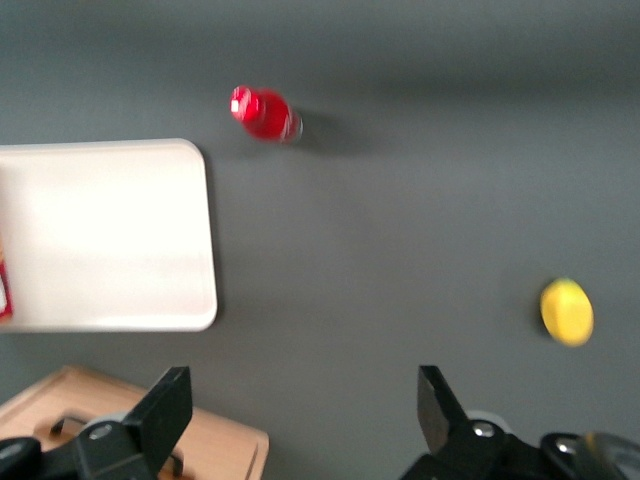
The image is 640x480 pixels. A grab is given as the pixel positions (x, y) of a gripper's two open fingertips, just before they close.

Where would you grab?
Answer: [[226, 128], [291, 104]]

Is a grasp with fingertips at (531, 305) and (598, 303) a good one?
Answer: Yes

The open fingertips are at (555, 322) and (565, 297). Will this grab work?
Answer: No

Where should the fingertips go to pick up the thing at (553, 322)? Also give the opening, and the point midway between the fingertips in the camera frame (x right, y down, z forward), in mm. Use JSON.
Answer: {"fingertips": [[551, 339], [569, 279]], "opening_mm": 87, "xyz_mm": [315, 93, 512]}

